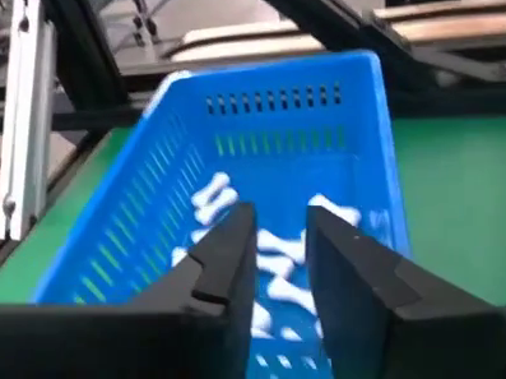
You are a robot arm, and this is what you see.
The gripper's remaining advance to be level with the white bone at <221, 180> is 11.5 centimeters.
Compared with the jaws, the white bone at <221, 180> is off to the left.
